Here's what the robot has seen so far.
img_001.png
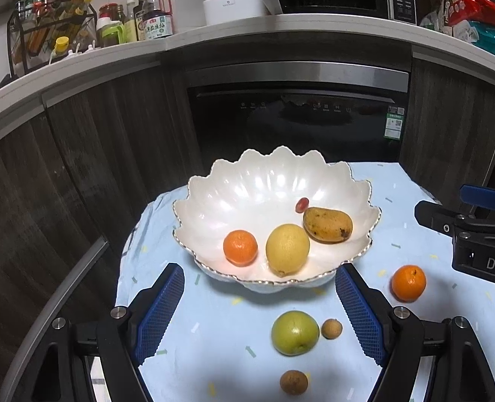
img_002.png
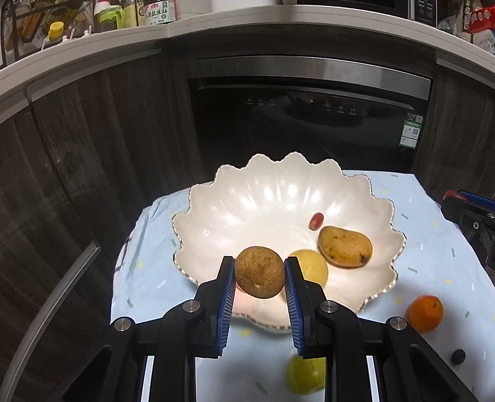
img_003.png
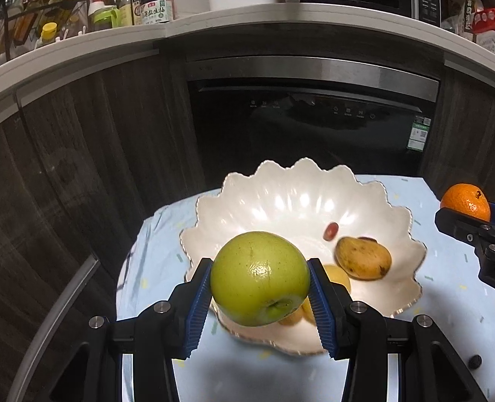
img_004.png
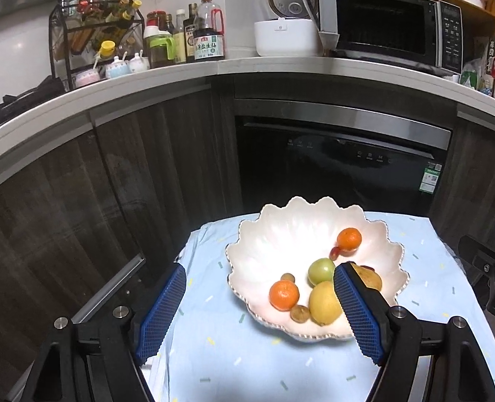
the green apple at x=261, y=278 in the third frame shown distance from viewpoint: 9 cm.
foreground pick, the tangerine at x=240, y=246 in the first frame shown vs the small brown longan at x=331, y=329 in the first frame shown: The small brown longan.
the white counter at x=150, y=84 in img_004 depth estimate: 39 cm.
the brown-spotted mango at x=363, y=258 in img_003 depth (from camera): 24 cm.
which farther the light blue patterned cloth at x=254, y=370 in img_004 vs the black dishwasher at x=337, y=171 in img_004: The black dishwasher.
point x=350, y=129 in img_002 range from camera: 48 cm.
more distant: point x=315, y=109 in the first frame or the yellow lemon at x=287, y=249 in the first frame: Point x=315, y=109 in the first frame.
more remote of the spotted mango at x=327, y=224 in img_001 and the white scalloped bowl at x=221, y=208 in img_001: The white scalloped bowl.
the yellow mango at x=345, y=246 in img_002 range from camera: 26 cm.
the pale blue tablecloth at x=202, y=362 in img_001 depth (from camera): 20 cm.
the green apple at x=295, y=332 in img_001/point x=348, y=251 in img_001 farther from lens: Point x=348, y=251 in img_001.
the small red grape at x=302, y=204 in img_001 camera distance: 36 cm.
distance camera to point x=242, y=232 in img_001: 30 cm.
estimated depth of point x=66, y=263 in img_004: 33 cm.
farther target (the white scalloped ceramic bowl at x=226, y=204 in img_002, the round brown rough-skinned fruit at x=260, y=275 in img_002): The white scalloped ceramic bowl.
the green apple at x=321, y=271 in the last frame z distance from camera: 32 cm.
